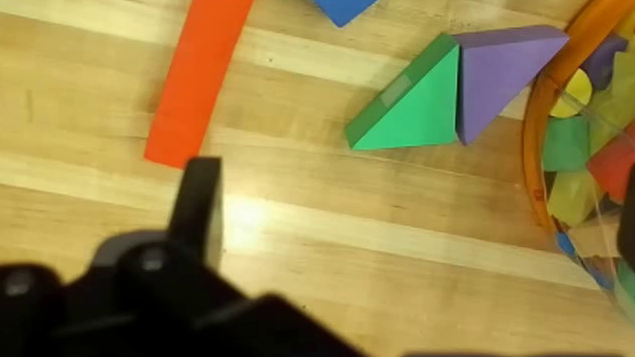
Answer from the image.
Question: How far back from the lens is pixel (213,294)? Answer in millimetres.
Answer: 105 millimetres.

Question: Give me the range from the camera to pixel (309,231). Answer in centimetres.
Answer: 58.5 centimetres.

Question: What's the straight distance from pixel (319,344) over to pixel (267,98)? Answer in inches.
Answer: 17.8 inches.

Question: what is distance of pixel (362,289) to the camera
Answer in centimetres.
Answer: 61.2 centimetres.

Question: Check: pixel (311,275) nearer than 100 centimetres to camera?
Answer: Yes.

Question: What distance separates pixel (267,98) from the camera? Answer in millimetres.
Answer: 534 millimetres.

